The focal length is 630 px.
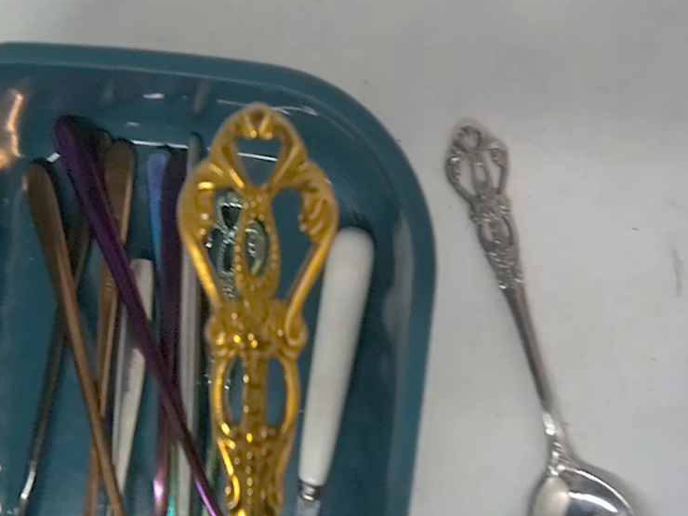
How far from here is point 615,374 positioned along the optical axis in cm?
22.5

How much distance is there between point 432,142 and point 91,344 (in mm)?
143

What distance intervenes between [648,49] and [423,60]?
0.232ft

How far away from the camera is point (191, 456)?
219 millimetres

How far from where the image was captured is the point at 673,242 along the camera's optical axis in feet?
0.728

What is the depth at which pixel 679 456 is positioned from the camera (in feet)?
0.740

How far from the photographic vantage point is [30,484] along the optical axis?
0.229 metres

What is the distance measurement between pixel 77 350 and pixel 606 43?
20.8 centimetres

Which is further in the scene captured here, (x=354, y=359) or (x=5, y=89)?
(x=354, y=359)

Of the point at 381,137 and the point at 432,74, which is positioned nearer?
the point at 381,137

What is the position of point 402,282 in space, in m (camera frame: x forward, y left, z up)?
(0.173, -0.014, -0.006)

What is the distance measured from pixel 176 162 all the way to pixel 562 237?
0.136m

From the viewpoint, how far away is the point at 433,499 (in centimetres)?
22.9

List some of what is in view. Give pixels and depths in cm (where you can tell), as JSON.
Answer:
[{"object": "ornate gold filigree spoon", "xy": [253, 271]}, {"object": "ornate silver spoon", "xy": [536, 369], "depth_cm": 22.3}]

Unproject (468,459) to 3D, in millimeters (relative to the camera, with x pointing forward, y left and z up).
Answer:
(228, -41, -66)

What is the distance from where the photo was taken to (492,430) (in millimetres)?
227

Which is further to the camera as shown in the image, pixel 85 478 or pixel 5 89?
pixel 85 478

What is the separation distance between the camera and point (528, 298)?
0.736 feet
